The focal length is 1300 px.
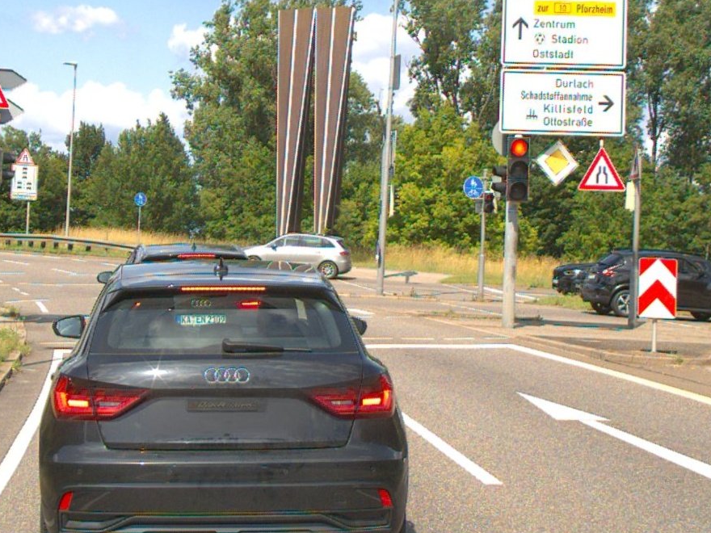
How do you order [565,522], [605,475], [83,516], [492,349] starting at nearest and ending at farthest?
[83,516] < [565,522] < [605,475] < [492,349]

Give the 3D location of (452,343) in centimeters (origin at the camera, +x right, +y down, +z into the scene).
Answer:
(139, 107, 1926)

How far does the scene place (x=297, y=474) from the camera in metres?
5.77

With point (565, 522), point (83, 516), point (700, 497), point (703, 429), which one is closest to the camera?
point (83, 516)

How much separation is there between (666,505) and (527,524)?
1117mm

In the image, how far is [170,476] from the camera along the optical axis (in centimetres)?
558

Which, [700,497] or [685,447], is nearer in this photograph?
[700,497]

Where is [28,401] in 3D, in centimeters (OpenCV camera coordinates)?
(-313, 124, 1230)

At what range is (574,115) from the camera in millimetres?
23910

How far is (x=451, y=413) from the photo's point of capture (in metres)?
11.7

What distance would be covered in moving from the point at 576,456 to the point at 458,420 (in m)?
1.72

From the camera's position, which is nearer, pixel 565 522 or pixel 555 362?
pixel 565 522

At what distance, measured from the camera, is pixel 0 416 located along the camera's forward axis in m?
11.2

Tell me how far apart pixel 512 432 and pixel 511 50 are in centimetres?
1422

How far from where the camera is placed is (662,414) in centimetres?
1218

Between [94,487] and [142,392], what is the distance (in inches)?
17.3

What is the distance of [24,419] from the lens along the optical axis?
11.0m

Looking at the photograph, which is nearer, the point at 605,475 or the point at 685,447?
the point at 605,475

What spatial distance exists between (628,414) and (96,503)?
7.42 metres

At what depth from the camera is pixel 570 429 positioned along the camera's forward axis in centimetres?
1109

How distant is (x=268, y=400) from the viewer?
572 centimetres

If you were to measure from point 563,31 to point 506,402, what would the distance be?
12.7 m

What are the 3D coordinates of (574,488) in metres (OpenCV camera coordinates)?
(1.36, 1.32, 8.34)
